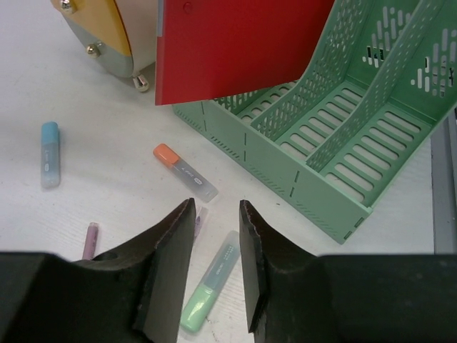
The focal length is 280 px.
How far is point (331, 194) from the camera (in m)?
0.287
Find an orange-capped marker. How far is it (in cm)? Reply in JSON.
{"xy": [198, 185], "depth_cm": 38.1}
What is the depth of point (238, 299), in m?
0.309
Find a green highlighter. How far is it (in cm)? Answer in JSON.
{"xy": [202, 300], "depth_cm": 29.6}
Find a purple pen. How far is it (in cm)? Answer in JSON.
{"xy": [93, 230], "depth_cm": 35.4}
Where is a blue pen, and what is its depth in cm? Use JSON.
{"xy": [50, 128], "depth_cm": 43.4}
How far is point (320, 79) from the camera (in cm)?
41.5
